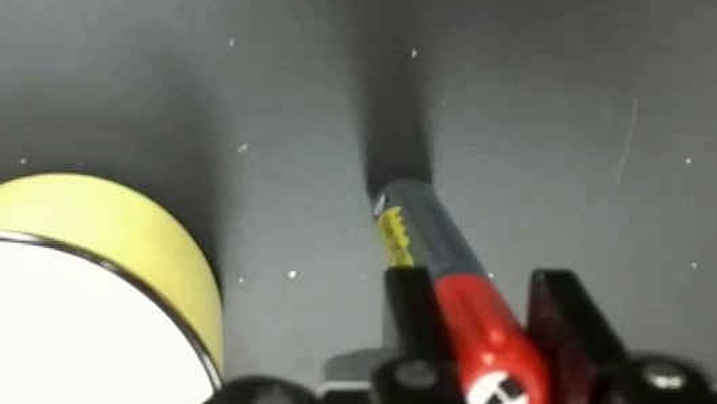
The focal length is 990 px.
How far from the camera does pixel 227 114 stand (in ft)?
0.90

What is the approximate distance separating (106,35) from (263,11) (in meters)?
0.04

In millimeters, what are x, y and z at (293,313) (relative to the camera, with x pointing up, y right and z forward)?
(-33, -19, 290)

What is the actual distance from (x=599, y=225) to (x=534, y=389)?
0.470ft

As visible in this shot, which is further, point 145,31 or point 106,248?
point 145,31

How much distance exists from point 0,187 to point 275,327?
8.7 centimetres

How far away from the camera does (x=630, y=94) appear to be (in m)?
0.28

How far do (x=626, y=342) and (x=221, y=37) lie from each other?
0.15m

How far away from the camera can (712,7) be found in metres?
0.28

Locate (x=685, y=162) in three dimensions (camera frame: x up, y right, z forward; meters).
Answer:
(0.011, 0.094, 0.292)

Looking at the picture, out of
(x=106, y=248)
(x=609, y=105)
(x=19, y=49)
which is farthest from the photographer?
(x=609, y=105)

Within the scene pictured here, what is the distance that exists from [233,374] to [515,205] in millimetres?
96

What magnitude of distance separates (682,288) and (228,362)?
0.449 ft

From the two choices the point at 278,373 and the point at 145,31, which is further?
the point at 278,373

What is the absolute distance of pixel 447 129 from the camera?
0.924 ft

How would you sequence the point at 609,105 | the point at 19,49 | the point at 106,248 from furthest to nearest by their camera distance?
the point at 609,105 > the point at 19,49 > the point at 106,248

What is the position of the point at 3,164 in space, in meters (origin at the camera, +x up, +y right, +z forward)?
(0.010, -0.098, 0.270)

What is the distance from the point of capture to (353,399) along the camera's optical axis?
0.13 meters

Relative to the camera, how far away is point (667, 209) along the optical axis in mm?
295

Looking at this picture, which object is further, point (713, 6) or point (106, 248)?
point (713, 6)

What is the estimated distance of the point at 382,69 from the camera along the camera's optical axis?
27.5cm

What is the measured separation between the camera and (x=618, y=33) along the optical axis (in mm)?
280

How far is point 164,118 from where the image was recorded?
0.891 ft
